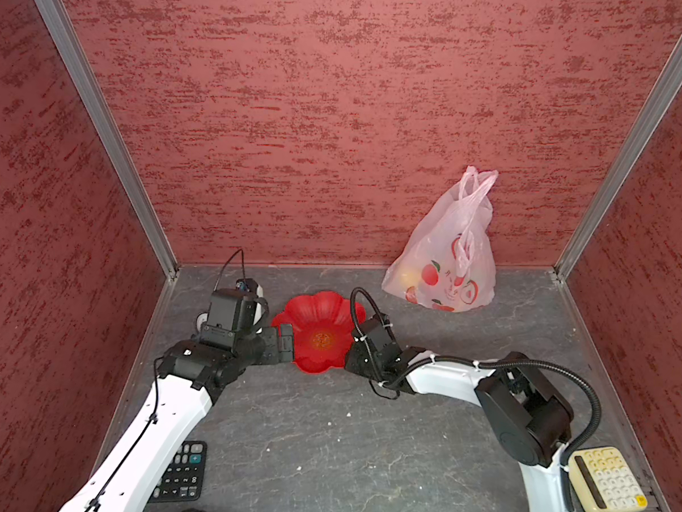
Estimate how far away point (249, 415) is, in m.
0.936
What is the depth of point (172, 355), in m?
0.527
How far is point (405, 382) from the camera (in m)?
0.723
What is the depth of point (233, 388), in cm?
98.1
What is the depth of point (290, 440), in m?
0.903
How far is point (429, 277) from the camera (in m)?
1.103
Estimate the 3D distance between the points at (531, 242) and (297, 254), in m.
0.692
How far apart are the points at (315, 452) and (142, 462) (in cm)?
49.8
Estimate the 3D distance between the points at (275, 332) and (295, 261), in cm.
60.7
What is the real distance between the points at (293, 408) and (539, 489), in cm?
53.8
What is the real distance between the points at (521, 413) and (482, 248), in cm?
61.1
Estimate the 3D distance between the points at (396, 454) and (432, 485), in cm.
9.3
